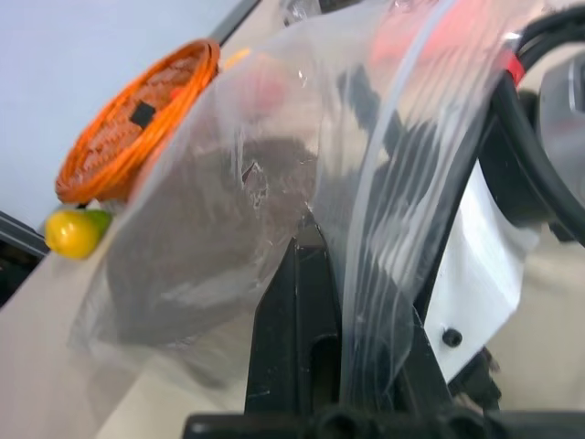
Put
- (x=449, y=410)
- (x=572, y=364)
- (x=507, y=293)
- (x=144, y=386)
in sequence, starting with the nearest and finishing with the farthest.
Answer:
(x=449, y=410)
(x=507, y=293)
(x=572, y=364)
(x=144, y=386)

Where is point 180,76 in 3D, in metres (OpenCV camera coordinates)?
(-0.157, -0.207, 0.510)

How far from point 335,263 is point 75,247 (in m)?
0.429

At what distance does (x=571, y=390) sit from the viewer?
5.33 inches

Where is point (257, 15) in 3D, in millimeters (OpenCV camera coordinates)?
(-55, -337, 581)

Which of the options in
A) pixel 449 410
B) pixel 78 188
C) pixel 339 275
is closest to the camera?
pixel 449 410

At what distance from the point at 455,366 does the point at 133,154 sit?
1.112 ft

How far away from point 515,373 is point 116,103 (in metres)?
0.582

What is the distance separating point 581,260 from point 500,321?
86 mm

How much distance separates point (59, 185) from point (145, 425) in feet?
1.084

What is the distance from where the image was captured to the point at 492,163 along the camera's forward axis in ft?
0.318

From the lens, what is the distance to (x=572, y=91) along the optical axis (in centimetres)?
9.2

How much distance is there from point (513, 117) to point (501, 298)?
0.169 ft

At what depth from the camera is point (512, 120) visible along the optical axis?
8.7 centimetres

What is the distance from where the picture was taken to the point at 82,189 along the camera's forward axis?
37.9 cm

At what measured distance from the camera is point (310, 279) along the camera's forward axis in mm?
71

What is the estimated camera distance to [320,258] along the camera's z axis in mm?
78

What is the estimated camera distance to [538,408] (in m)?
0.138

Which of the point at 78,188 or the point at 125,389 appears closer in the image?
the point at 125,389

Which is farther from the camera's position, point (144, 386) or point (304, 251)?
point (144, 386)

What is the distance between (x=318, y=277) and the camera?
0.072 m

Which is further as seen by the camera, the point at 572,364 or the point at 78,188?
the point at 78,188

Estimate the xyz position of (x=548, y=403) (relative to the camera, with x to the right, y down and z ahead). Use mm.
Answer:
(99, 70, 137)
